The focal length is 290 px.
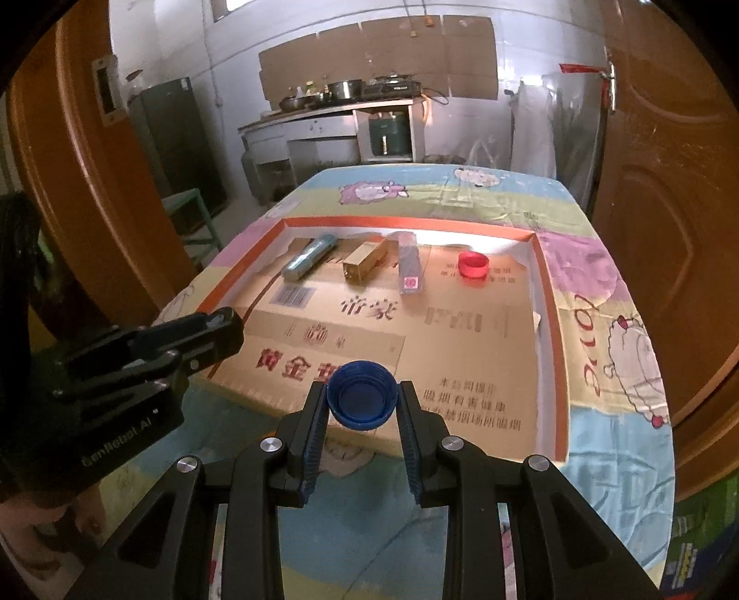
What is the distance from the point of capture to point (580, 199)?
0.942 metres

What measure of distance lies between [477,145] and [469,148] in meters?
0.736

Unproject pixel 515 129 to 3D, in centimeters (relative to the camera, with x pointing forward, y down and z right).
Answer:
(102.5, -90.6, 73.5)

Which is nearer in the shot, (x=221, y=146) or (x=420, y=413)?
(x=420, y=413)

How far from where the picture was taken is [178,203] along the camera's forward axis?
1190 millimetres

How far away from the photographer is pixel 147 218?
25.5cm

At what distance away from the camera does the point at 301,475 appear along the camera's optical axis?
66 mm

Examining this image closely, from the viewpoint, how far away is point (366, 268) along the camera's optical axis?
26.9cm

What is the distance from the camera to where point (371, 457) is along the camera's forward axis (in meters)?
0.157

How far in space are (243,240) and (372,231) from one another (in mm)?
202

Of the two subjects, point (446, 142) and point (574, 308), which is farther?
point (446, 142)

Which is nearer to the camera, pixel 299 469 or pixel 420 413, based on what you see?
pixel 299 469

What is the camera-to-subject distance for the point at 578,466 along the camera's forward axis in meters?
0.123

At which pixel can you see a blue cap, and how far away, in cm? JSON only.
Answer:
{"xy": [363, 399], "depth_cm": 11.3}

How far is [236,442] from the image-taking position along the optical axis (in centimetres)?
17.3

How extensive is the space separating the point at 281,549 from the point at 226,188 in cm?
311.1

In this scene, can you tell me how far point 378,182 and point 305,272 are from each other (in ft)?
0.937

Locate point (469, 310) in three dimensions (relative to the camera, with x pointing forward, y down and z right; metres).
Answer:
(0.221, -0.004, 0.086)
